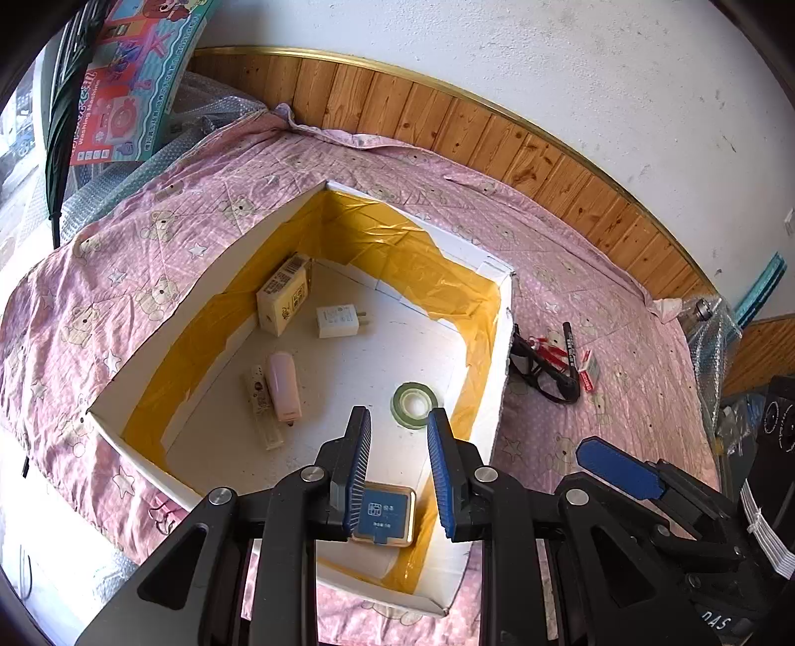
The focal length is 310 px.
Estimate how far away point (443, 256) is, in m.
0.315
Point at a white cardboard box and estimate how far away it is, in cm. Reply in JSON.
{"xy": [198, 284], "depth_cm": 17.5}
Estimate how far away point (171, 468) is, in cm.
19.3
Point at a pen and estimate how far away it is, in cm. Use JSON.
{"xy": [570, 342], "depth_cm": 43.0}
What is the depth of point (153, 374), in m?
0.160
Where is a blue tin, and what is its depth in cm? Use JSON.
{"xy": [389, 513], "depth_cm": 19.3}
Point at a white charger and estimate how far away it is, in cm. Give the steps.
Pixel: (337, 321)
Edge pixels: (339, 305), (343, 336)
Size in pixels = sqrt((343 - 339)**2 + (336 - 305)**2) = 31 px
Physical size ~ 3.4 cm
Distance from the camera = focal length * physical size / size in pixels = 310 * 3.4 / 31 = 34.0 cm
